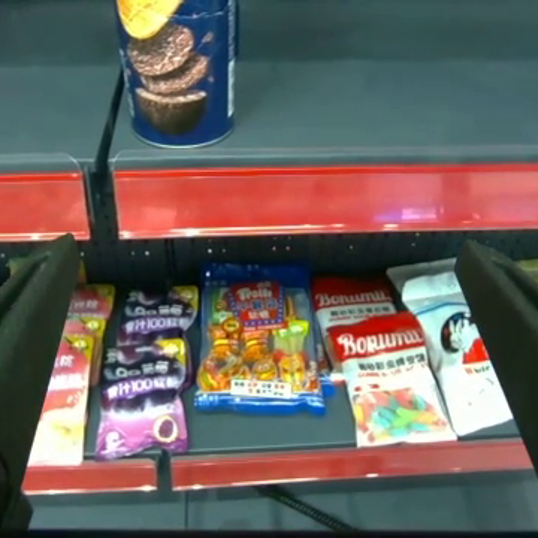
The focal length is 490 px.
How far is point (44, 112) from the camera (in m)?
0.328
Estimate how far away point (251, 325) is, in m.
0.666
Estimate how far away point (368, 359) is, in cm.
63.2
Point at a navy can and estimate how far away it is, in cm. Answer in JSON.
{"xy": [177, 32], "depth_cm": 24.9}
